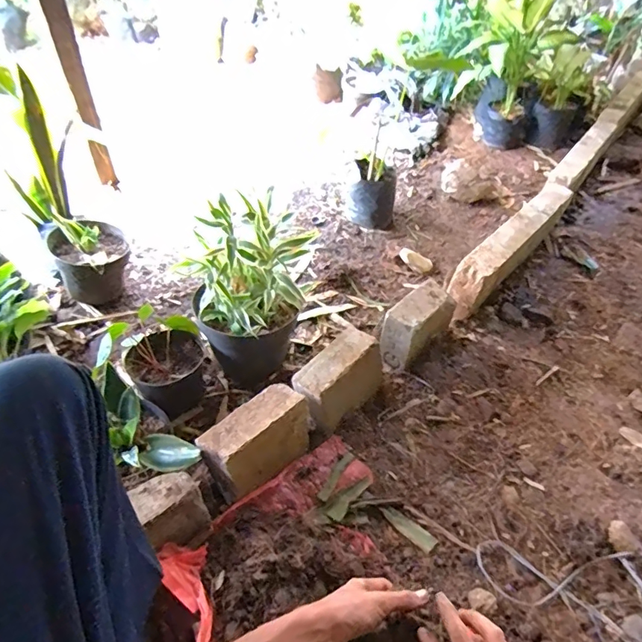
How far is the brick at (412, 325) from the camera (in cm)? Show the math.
Edge pixels: (383, 362), (450, 296)
Physical size ~ 21.0 cm
Size in the image = sqrt((450 - 383)**2 + (362 - 296)**2) = 94 px
Focal length ~ 460 px
Depth = focal length * physical size / size in the image = 460 * 21.0 / 94 = 102.8 cm
